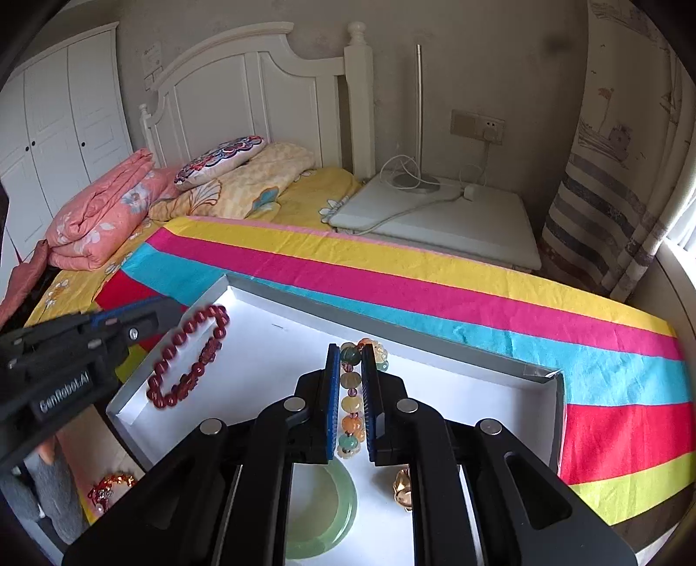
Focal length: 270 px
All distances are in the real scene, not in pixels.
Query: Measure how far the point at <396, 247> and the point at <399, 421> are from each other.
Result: 9.5 inches
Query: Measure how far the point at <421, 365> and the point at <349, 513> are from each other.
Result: 4.5 inches
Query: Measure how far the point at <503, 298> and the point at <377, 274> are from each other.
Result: 5.1 inches
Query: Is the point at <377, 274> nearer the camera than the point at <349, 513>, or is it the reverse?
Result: The point at <349, 513>
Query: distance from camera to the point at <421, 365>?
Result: 7.3 inches
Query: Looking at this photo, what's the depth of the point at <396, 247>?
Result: 11.6 inches
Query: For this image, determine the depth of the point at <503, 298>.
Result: 9.1 inches
